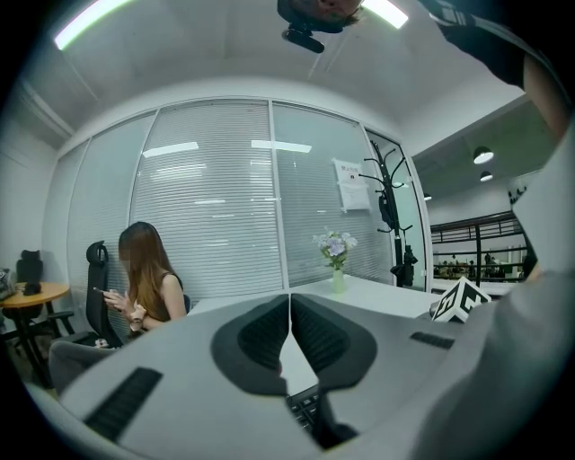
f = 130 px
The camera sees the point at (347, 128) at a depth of 114.0 centimeters.
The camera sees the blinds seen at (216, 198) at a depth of 77.3 centimeters.
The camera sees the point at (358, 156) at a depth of 112.0 centimeters.
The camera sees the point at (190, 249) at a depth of 70.6 centimeters.
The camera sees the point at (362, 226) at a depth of 104.2 centimeters.
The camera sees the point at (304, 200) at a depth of 92.6 centimeters.
